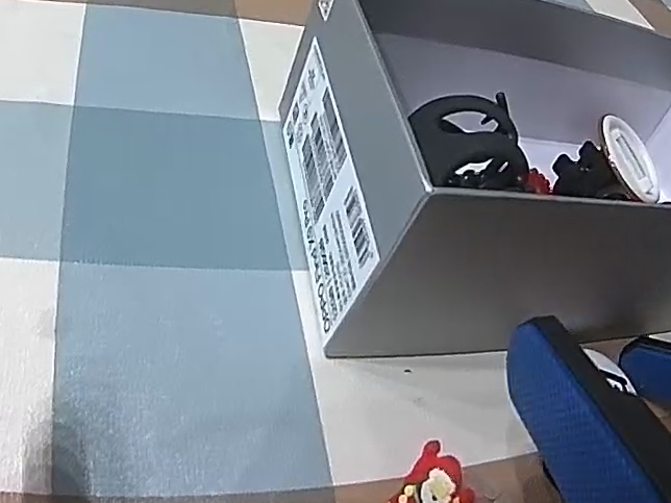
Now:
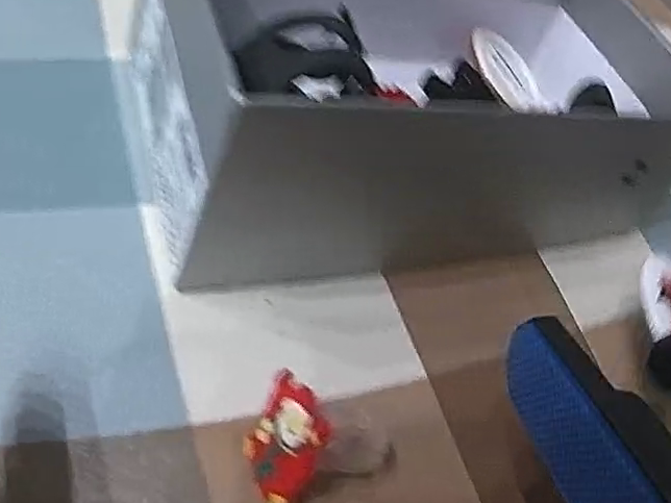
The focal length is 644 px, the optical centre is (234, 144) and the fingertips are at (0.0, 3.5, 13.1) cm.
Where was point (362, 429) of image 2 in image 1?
[490, 498]
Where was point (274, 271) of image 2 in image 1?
[420, 344]
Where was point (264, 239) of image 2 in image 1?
[418, 314]
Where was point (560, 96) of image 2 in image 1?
out of view
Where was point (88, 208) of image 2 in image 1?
[239, 270]
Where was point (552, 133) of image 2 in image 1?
out of view
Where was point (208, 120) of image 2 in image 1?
[389, 201]
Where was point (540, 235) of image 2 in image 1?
[652, 321]
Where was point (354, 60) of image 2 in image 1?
[510, 147]
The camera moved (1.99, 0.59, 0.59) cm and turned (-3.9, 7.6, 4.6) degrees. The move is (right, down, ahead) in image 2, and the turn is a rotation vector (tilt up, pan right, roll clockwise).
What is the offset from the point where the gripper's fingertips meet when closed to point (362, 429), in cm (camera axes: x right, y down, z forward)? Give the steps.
Match in image 1: (490, 498)
Lens distortion: too large to triangulate
Depth by eye ≈ 14.0 cm
Right of the camera ≈ 3.0 cm
Down from the camera ≈ 6.8 cm
From the fingertips = (right, down, depth) - fingertips = (3.0, 6.8, 14.0) - (0.0, 3.5, 13.1) = (3.0, 3.3, 0.9) cm
Between the fingers? no
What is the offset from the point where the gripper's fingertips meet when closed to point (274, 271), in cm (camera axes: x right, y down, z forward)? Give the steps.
Match in image 1: (420, 344)
Lens distortion: too large to triangulate
Depth by eye ≈ 15.7 cm
Right of the camera = (x - centre x) * depth / focal length = (274 - 234) * 15.7 / 644 = 1.0 cm
Down from the camera = (y - centre y) * depth / focal length = (271 - 144) * 15.7 / 644 = 3.1 cm
From the fingertips = (right, down, depth) - fingertips = (1.0, 3.1, 15.7) - (0.0, 3.5, 13.1) = (1.0, -0.4, 2.6) cm
Between the fingers? no
